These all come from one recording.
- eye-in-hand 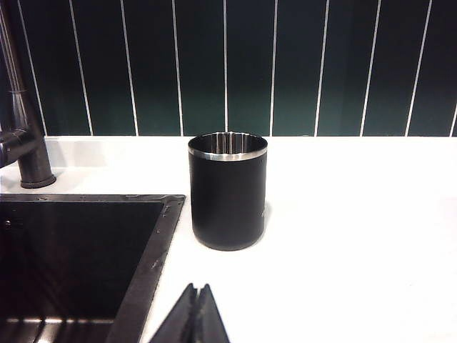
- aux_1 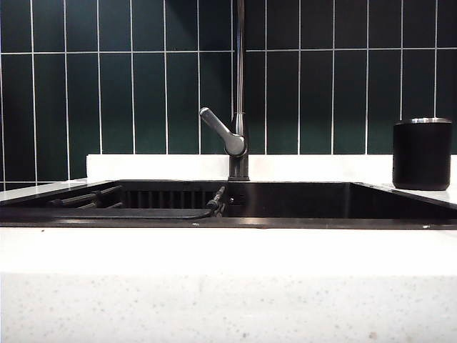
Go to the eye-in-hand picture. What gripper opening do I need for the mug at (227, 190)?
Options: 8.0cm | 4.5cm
8.0cm
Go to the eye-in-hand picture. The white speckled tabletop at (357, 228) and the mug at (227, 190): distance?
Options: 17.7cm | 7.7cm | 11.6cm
17.7cm
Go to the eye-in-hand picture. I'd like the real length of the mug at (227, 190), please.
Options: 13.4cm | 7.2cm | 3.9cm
13.4cm
